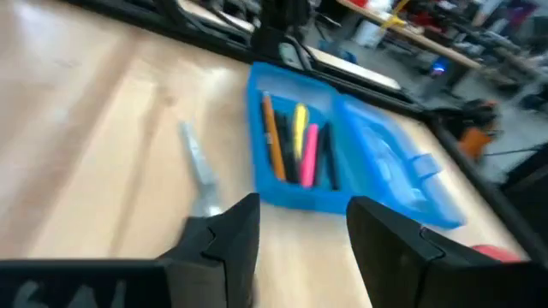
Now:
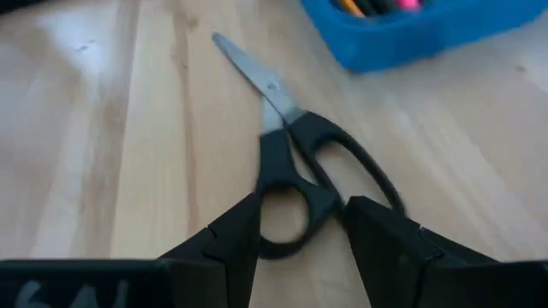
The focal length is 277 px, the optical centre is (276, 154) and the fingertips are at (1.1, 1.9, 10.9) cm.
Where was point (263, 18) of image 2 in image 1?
[221, 127]
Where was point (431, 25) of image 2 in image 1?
[312, 198]
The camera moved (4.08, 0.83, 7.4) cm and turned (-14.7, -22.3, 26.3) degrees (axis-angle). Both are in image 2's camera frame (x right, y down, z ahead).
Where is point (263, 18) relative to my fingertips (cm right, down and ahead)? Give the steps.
Same point in image 1: (221, 127)
Lens distortion: small
Without the rotation = (221, 127) rotated by (14.7, 22.3, -26.3) degrees = (303, 58)
Shift in x = 303 - 263 = 40 px
Pixels from centre = 303 - 276 = 27 px
Depth = (focal length · move right - pixels from centre · move ahead) / shift = (277 · 4.08 - 27 · 7.4) / 40 = (1130.16 - 199.8) / 40 = 930.36 / 40 = 23.3 cm
Right of the camera = (x - centre x) · depth / focal length = (263 - 276) · 23.3 / 277 = -1.1 cm
Down from the camera = (y - centre y) · depth / focal length = (18 - 154) · 23.3 / 277 = -11.4 cm
From the fingertips = (right, down, depth) - fingertips = (-1.1, -11.4, 23.3) - (1.1, 1.9, 10.9) = (-2.2, -13.3, 12.4) cm
Would the fingertips close on that exact spot? no
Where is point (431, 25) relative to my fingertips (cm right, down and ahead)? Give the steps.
Same point in image 1: (312, 198)
Lens distortion: small
Without the rotation = (312, 198) rotated by (14.7, 22.3, -26.3) degrees = (432, 78)
Shift in y = 78 - 25 = 53 px
Pixels from centre = 78 - 154 = -76 px
Depth = (focal length · move down - pixels from centre · move ahead) / shift = (277 · 0.83 - (-76) · 7.4) / 53 = (229.91 - (-562.4)) / 53 = 792.31 / 53 = 14.9 cm
Right of the camera ≈ 8.4 cm
Down from the camera ≈ -7.1 cm
From the fingertips = (right, down, depth) - fingertips = (8.4, -7.1, 14.9) - (1.1, 1.9, 10.9) = (7.3, -9.0, 4.0) cm
Would the fingertips close on that exact spot? no
